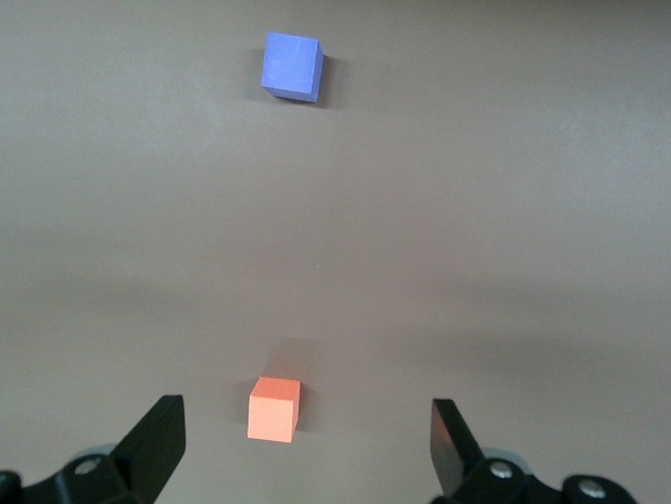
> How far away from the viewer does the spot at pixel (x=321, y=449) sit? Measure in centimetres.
63.7
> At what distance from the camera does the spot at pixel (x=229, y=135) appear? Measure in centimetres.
56.1
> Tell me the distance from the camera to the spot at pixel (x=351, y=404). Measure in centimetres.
62.1
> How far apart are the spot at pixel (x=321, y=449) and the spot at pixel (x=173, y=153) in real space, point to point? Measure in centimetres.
48.2
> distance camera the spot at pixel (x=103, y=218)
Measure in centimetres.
59.3
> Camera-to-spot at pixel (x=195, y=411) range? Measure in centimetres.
63.9
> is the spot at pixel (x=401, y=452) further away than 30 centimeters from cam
yes
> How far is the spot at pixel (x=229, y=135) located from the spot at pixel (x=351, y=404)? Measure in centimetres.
42.0
